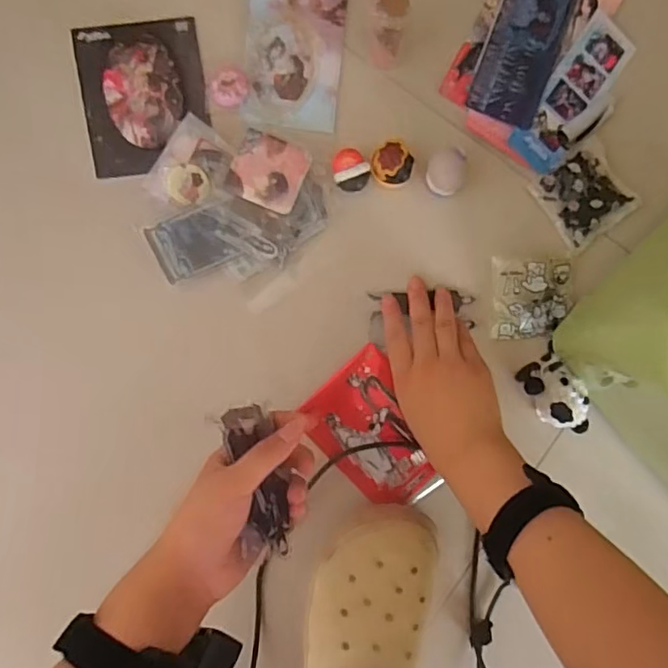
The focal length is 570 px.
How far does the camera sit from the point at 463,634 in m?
0.51

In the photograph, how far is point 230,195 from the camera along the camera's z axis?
484 mm

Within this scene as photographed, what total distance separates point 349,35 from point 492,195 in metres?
0.18

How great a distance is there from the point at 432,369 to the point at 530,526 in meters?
0.14

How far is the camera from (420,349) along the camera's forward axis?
0.45 m

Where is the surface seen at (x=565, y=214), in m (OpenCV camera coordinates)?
(0.202, -0.103, 0.490)

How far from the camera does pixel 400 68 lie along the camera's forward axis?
495 mm

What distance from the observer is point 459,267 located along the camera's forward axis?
498 mm

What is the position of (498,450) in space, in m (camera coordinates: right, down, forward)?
(0.119, 0.084, 0.400)

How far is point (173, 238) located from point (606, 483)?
1.575ft

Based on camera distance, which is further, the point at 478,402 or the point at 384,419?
the point at 384,419

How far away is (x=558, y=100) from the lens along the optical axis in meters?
0.49

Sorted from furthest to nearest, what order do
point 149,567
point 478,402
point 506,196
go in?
point 506,196, point 478,402, point 149,567

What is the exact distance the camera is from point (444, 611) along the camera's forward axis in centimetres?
50.9

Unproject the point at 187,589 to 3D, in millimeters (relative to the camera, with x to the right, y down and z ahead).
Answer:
(-86, 153, 342)

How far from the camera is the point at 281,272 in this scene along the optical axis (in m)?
0.50

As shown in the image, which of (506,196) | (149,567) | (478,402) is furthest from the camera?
(506,196)

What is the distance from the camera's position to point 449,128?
493 mm

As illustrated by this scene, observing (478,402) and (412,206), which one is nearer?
(478,402)

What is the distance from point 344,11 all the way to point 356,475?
39.3 cm

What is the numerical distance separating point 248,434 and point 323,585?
0.16 m

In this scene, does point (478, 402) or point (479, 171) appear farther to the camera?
point (479, 171)

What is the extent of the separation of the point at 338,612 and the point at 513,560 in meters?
0.18
